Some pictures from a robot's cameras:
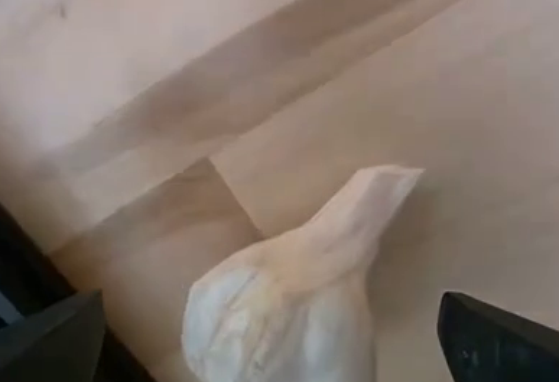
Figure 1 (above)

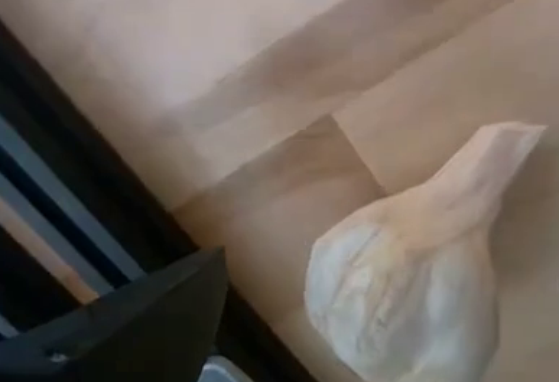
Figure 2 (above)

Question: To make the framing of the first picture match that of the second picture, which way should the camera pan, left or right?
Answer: left

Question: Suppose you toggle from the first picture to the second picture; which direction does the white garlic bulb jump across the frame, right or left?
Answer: right

